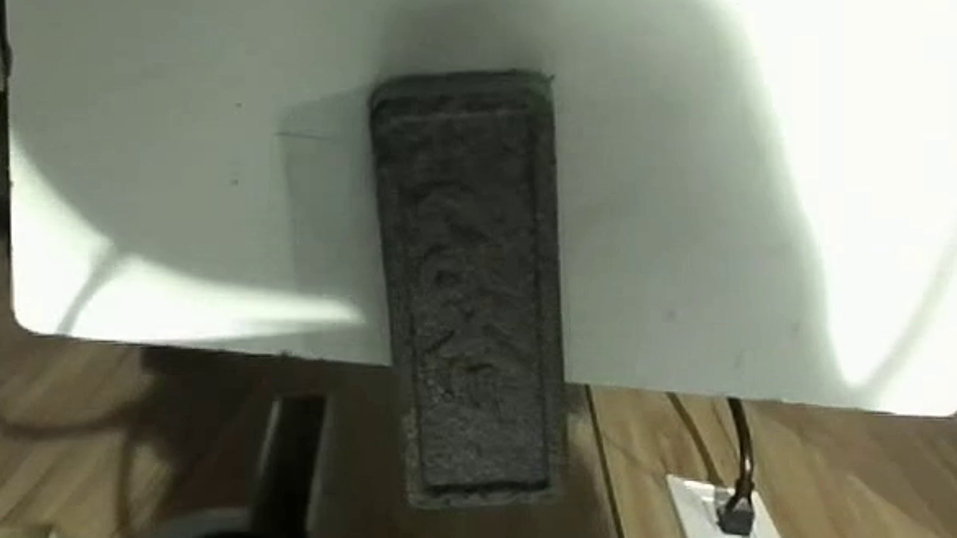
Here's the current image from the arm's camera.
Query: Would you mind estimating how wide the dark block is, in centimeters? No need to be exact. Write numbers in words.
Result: Five centimetres
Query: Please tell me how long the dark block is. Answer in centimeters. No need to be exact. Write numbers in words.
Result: Thirteen centimetres
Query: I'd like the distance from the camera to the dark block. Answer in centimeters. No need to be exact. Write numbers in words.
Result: Thirty-three centimetres
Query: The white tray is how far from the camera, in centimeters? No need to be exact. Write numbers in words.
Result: Thirty-five centimetres
